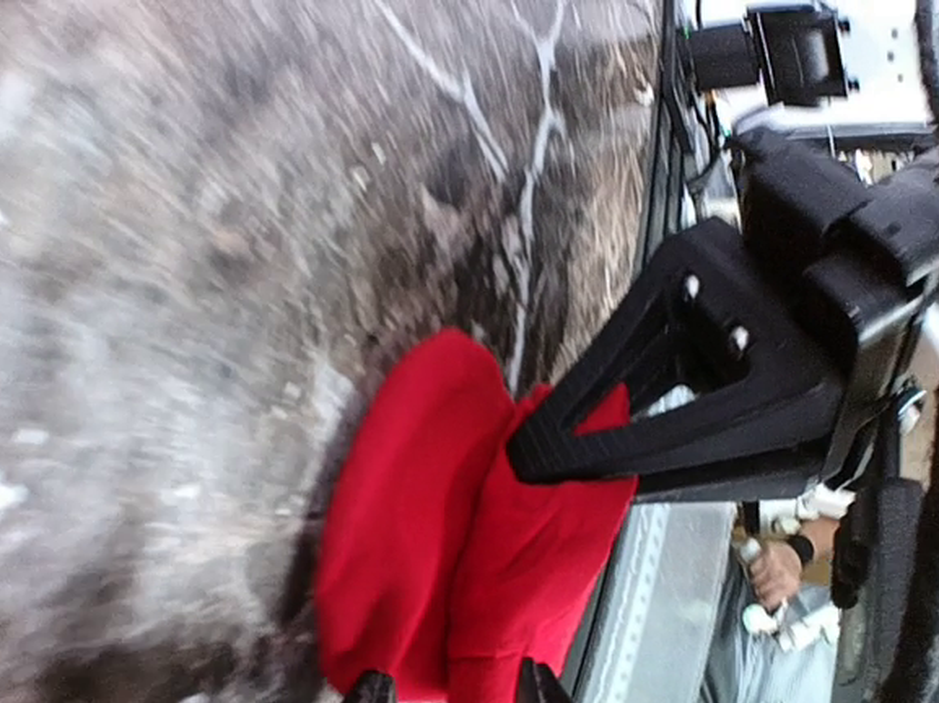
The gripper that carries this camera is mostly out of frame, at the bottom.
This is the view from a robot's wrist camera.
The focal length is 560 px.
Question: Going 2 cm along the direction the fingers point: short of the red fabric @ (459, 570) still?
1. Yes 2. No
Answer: 1. Yes

